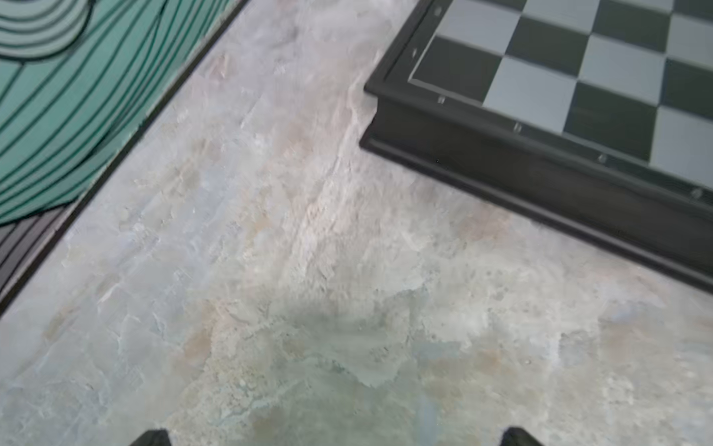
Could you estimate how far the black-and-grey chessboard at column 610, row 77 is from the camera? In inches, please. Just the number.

7.8

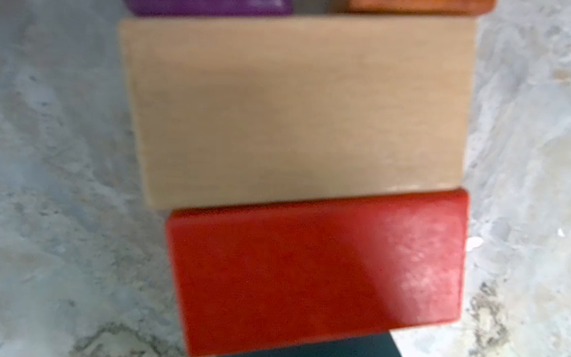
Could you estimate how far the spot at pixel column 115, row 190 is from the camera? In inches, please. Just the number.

3.5

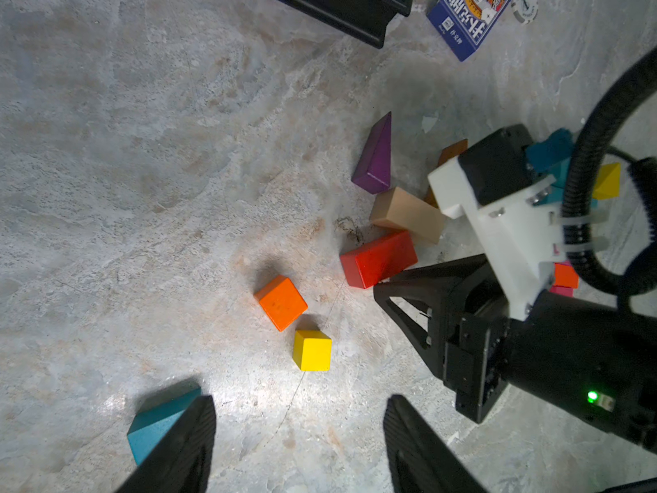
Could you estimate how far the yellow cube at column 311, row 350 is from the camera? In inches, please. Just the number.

8.7

